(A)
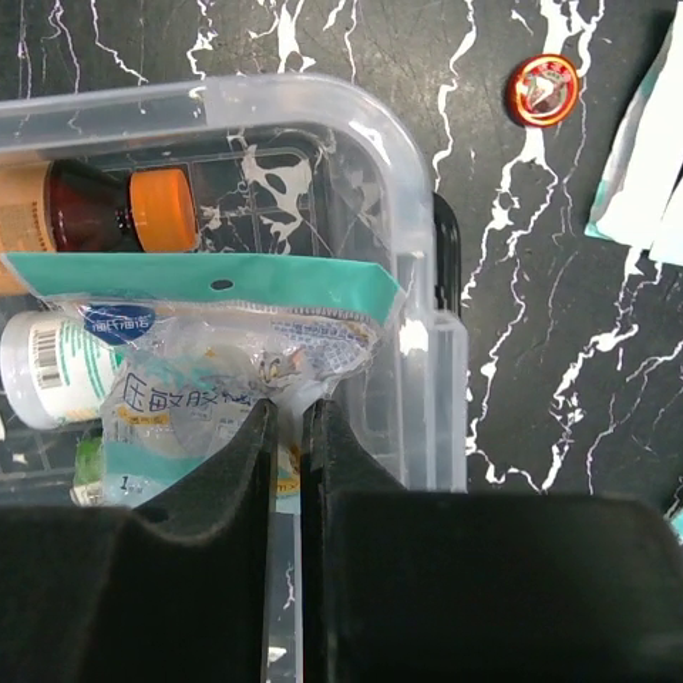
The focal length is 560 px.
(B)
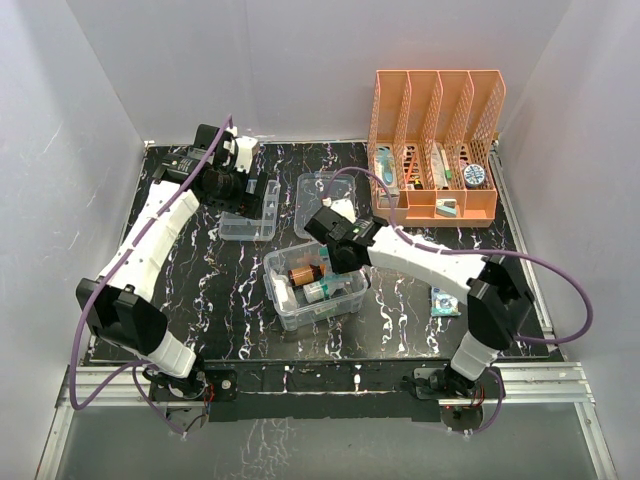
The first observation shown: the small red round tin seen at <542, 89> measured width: 2.7 centimetres
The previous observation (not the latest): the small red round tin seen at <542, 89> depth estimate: 21.0 centimetres
